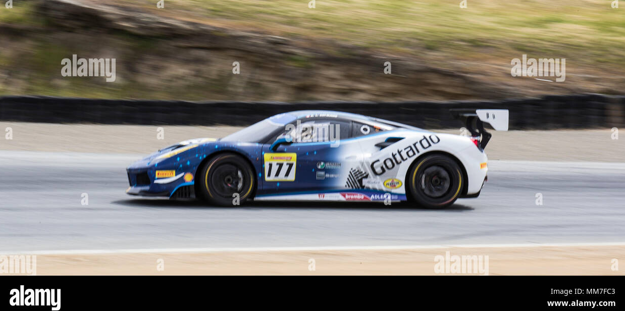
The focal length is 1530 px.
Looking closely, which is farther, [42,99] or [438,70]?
[438,70]

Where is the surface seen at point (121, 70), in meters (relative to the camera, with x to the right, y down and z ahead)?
(-6.13, -2.72, 49.32)

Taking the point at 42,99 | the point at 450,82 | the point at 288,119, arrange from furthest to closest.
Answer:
the point at 450,82 → the point at 42,99 → the point at 288,119

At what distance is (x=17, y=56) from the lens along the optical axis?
49.9 metres

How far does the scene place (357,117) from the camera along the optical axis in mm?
17079

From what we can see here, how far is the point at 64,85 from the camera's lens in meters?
46.9

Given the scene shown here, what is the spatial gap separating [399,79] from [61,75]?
10.6 metres

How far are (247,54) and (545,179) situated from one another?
27.5 metres

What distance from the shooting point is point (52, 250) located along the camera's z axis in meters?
12.0

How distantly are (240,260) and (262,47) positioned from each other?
39.8 meters

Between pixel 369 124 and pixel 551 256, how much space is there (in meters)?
4.98

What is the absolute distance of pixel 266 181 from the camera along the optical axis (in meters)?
16.3

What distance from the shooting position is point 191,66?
50035 millimetres

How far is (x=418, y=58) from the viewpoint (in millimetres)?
51723

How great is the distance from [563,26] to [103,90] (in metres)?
25.6

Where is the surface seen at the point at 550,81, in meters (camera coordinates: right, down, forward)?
(7.64, -2.38, 49.32)

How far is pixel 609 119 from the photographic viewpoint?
37470mm

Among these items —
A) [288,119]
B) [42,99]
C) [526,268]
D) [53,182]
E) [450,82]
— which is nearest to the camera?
[526,268]

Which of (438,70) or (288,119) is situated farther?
(438,70)

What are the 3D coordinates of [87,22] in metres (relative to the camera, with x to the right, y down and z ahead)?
(-7.72, -4.55, 52.66)

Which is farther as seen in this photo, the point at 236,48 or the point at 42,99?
the point at 236,48

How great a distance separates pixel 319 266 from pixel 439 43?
4495 centimetres

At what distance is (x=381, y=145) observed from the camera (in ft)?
55.0
